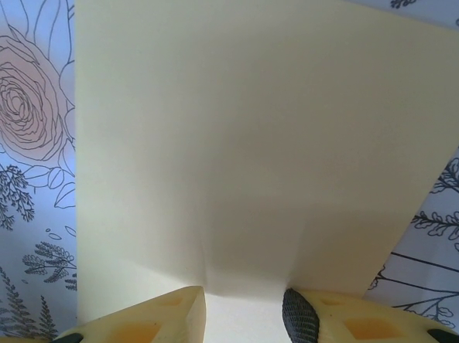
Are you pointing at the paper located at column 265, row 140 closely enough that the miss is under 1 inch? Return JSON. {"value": false}
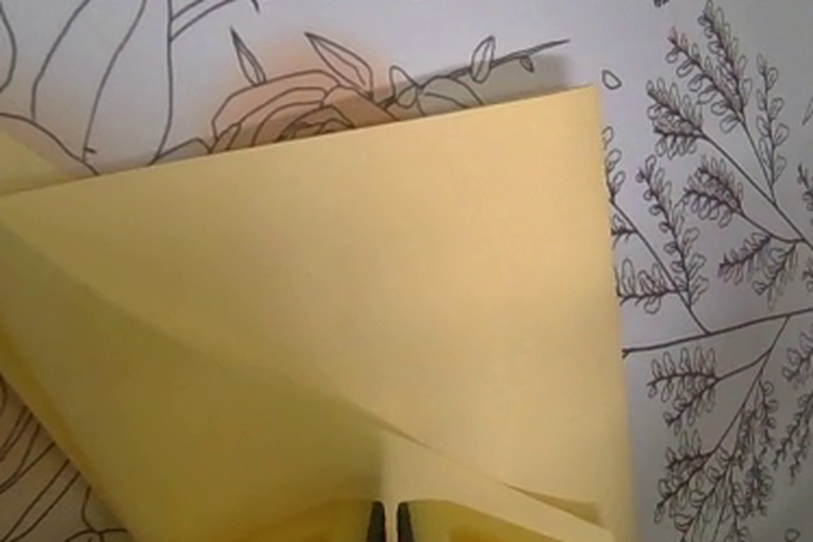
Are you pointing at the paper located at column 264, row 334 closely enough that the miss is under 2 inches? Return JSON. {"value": true}
